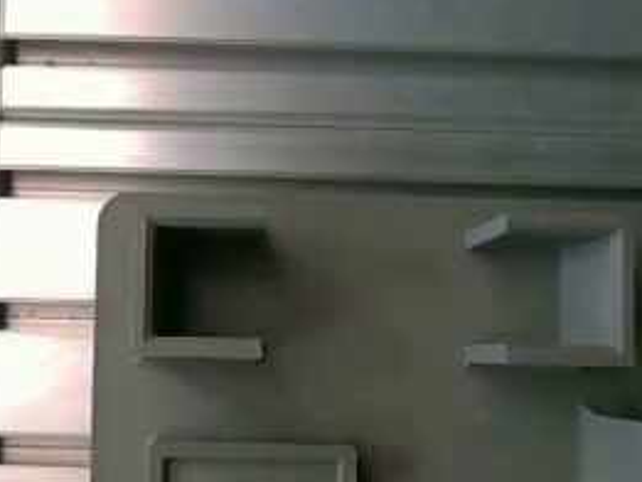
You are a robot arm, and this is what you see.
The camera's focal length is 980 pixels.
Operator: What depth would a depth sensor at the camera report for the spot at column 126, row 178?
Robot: 292 millimeters.
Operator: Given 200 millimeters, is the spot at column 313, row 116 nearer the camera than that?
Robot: No.
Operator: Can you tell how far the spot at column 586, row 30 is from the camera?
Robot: 308 millimeters.
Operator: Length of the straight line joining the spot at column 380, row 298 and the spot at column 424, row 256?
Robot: 18 millimeters.
